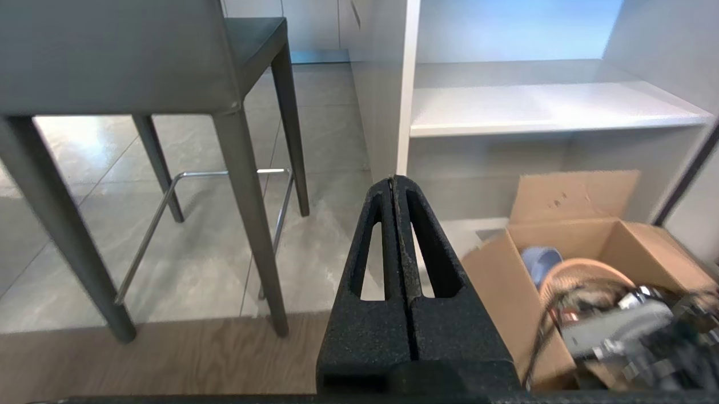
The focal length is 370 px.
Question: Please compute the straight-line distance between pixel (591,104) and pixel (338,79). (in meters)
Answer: 1.603 metres.

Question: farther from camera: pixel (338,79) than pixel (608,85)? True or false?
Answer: True.

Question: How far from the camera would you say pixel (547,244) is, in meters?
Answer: 0.815 metres.

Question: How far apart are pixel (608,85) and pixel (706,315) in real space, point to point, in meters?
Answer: 0.494 metres.

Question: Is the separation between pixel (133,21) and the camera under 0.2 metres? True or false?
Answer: False.

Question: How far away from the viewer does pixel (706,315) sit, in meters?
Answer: 0.488 metres.

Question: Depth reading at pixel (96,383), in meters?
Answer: 0.758 metres.

